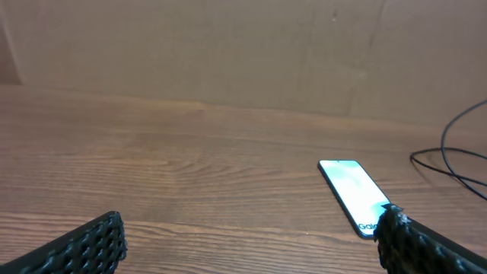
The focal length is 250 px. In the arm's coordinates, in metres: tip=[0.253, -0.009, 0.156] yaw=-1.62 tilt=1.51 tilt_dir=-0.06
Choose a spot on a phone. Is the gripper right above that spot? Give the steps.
Phone: at (362, 199)
Spot straight below the gripper: below the picture
Error right in the picture ≈ 0.194 m
Error up in the picture ≈ 0.201 m
Picture right, in the arm's axes = (cos(yaw), sin(yaw)) = (cos(-1.62), sin(-1.62)) = (-0.049, -0.999)
Picture up, in the arm's axes = (-sin(yaw), cos(yaw)) = (0.999, -0.049)
Move = error right × picture right + error up × picture up = 0.194 × (-0.049, -0.999) + 0.201 × (0.999, -0.049) = (0.191, -0.204) m
Goal = tip + move = (0.253, -0.009) + (0.191, -0.204) = (0.444, -0.213) m
Length of the move = √(0.191² + (-0.204)²) = 0.279 m
Lined up (within 0.02 m)? 0.279 ≥ 0.02, so no
